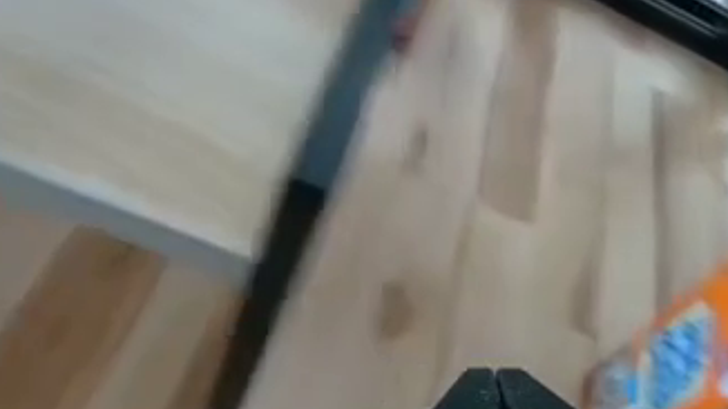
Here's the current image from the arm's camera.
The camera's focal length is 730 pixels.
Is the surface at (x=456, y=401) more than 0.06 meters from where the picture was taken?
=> yep
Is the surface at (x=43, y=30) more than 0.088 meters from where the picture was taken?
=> yep
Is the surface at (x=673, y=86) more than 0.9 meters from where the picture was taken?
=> nope
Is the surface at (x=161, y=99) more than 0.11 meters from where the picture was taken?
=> yep
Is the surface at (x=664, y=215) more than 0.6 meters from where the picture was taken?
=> nope
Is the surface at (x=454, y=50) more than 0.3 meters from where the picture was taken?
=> yep
